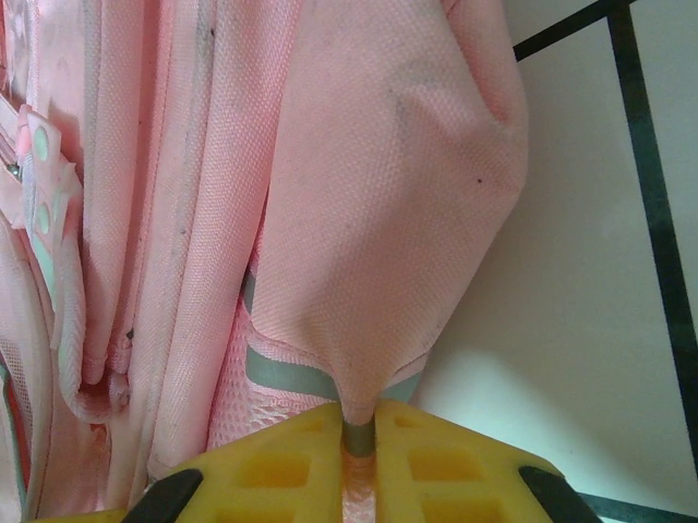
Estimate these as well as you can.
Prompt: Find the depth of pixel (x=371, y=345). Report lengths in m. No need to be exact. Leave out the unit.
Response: 0.09

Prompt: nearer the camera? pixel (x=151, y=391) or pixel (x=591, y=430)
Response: pixel (x=591, y=430)

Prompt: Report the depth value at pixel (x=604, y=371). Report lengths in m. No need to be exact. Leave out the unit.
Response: 0.09

